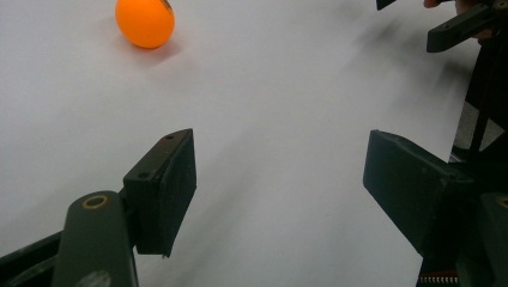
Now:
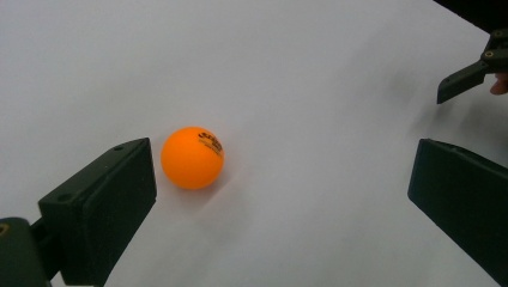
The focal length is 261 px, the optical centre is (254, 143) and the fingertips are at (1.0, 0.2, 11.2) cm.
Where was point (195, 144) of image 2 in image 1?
[149, 1]
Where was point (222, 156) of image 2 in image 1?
[172, 15]
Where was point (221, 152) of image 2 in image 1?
[171, 10]
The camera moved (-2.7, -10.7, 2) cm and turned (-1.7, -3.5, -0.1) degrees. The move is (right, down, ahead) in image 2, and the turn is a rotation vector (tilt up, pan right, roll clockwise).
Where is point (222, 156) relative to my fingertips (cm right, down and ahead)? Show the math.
Same point in image 1: (172, 15)
Lens distortion: small
Corrected for the turn = (172, 15) rotated by (1.7, 3.5, 0.1) degrees = (188, 7)
Disparity in y = 7 − 156 = -149 px
Pixels from centre = 7 − 143 = -136 px
Depth = (focal length × move down − pixels from centre × move ahead) ÷ disparity = (261 × (-10.7) − (-136) × 2) ÷ (-149) = (-2792.7 − (-272)) ÷ (-149) = -2520.7 ÷ (-149) = 16.9 cm
Right of the camera = (x − centre x) × depth ÷ focal length = (222 − 254) × 16.9 ÷ 261 = -2.1 cm
Down from the camera = (y − centre y) × depth ÷ focal length = (156 − 143) × 16.9 ÷ 261 = 0.8 cm
From the fingertips = (right, down, depth) − fingertips = (-2.1, 0.8, 16.9) − (1.0, 0.2, 11.2) = (-3.1, 0.6, 5.7) cm
Would the fingertips close on that exact spot? no
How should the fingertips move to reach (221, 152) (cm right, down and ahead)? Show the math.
Same point in image 1: (171, 10)
Lens distortion: small
Corrected for the turn = (171, 10) rotated by (1.7, 3.5, 0.1) degrees = (187, 2)
Disparity in y = 2 − 152 = -150 px
Pixels from centre = 2 − 143 = -141 px
Depth = (focal length × move down − pixels from centre × move ahead) ÷ disparity = (261 × (-10.7) − (-141) × 2) ÷ (-150) = (-2792.7 − (-282)) ÷ (-150) = -2510.7 ÷ (-150) = 16.7 cm
Right of the camera = (x − centre x) × depth ÷ focal length = (221 − 254) × 16.7 ÷ 261 = -2.1 cm
Down from the camera = (y − centre y) × depth ÷ focal length = (152 − 143) × 16.7 ÷ 261 = 0.6 cm
From the fingertips = (right, down, depth) − fingertips = (-2.1, 0.6, 16.7) − (1.0, 0.2, 11.2) = (-3.1, 0.4, 5.5) cm
Would the fingertips close on that exact spot? no
